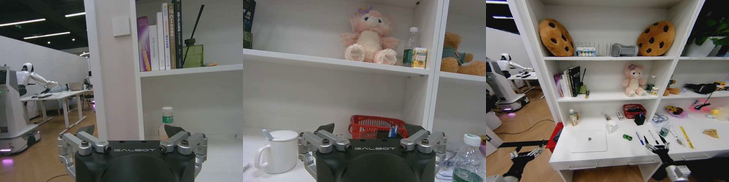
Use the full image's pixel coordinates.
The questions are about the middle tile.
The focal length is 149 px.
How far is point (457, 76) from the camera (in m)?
0.515
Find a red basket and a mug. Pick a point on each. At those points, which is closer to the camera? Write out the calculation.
Red basket: at (377, 127), depth ≈ 56.2 cm
Mug: at (278, 151), depth ≈ 40.3 cm
Comparison: 40.3 < 56.2
Answer: mug
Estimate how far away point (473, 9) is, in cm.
67.5
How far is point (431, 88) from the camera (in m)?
0.514
